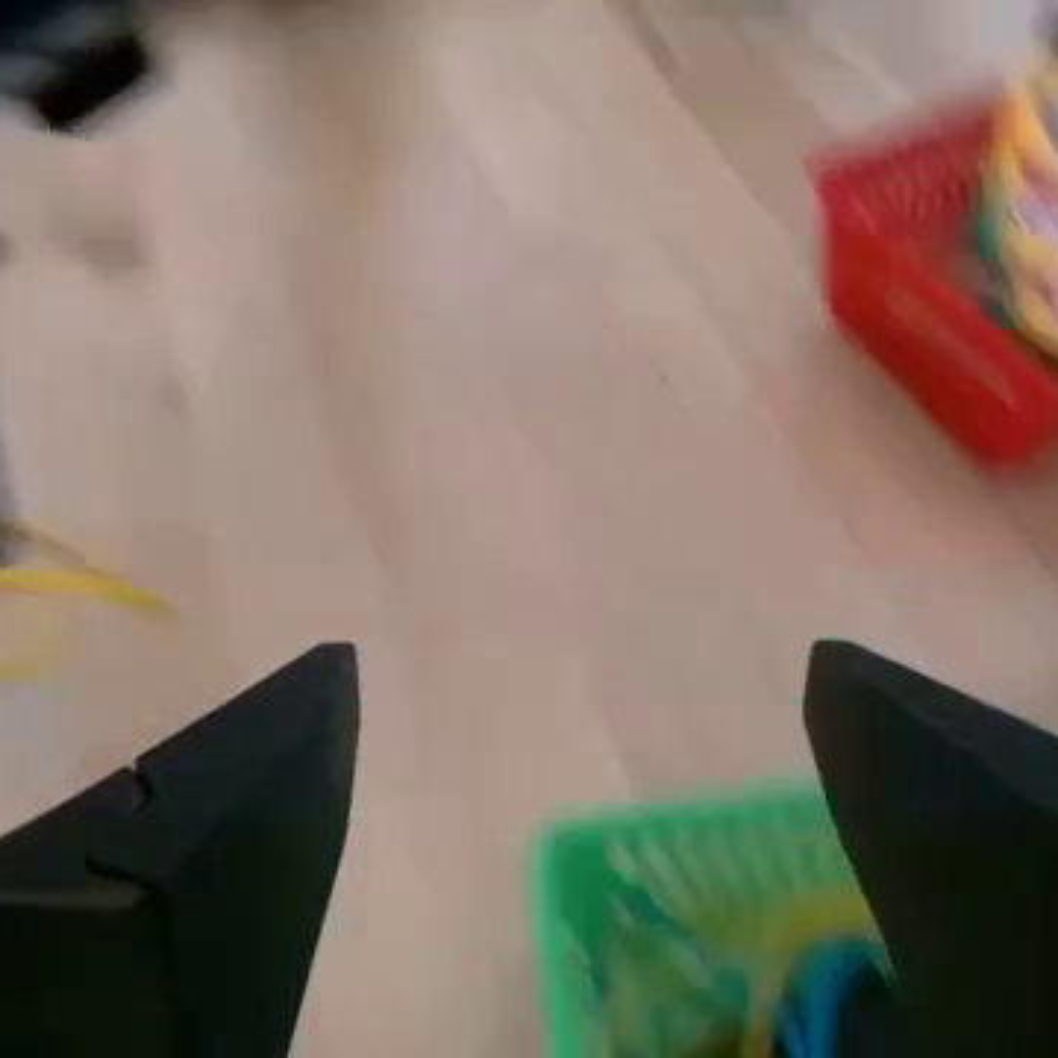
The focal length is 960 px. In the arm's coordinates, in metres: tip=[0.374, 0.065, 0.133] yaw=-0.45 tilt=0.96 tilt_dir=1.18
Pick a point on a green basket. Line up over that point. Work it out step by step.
Green basket: pixel (695, 886)
Going straight down, the gripper lands at: (598, 923)
Gap right in the picture ~ 0.022 m
Gap up in the picture ~ 0.010 m
Picture right, in the arm's axes = (cos(yaw), sin(yaw)) = (cos(-0.45), sin(-0.45)) = (0.900, -0.435)
Picture up, in the arm's axes = (-sin(yaw), cos(yaw)) = (0.435, 0.900)
Move = gap right * picture right + gap up * picture up = 0.022 * (0.900, -0.435) + 0.010 * (0.435, 0.900) = (0.024, -0.001) m
Goal = tip + move = (0.374, 0.065) + (0.024, -0.001) = (0.398, 0.064) m
Distance to move = sqrt(0.024**2 + (-0.001)**2) = 0.024 m
Lined up to begin with (within 0.02 m)? 0.024 >= 0.02, so no
